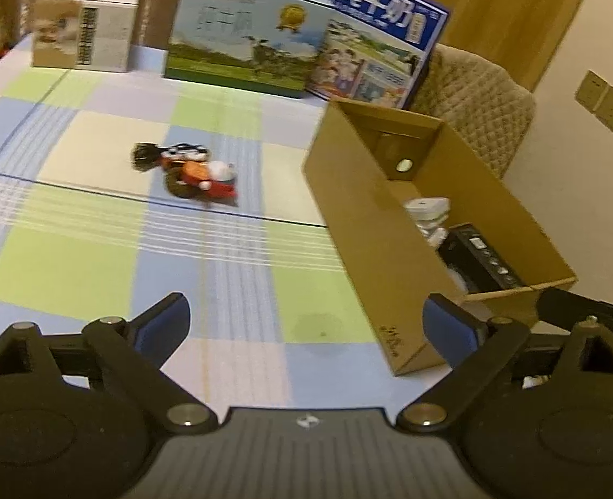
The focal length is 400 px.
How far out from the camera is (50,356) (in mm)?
74

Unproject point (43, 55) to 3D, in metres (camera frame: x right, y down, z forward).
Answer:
(-0.450, -0.313, 0.517)

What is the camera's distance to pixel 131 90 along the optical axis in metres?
0.577

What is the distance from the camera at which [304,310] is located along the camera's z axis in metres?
0.413

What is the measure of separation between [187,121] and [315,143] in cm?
20.3

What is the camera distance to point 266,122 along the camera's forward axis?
2.127 ft

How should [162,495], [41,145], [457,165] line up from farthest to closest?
1. [457,165]
2. [41,145]
3. [162,495]

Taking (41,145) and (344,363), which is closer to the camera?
(344,363)

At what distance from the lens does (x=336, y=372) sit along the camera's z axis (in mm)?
374

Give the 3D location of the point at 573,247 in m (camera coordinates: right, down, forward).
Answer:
(0.654, 0.014, 0.835)

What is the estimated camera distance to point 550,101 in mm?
891

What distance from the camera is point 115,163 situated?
1.515 feet

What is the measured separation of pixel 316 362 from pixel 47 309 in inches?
9.94

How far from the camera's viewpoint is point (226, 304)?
38.5cm

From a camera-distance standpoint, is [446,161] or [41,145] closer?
[41,145]

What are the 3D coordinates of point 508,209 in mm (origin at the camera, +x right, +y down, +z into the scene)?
(268, -47, 485)

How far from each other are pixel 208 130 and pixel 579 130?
34.33 inches

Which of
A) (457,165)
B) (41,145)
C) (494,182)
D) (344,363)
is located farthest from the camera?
(457,165)

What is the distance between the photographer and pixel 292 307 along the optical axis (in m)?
0.410

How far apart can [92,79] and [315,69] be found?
433mm

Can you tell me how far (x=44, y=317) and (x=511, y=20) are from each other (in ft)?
3.489

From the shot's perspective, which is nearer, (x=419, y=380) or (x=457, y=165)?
(x=419, y=380)

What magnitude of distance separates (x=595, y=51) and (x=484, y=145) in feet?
1.357
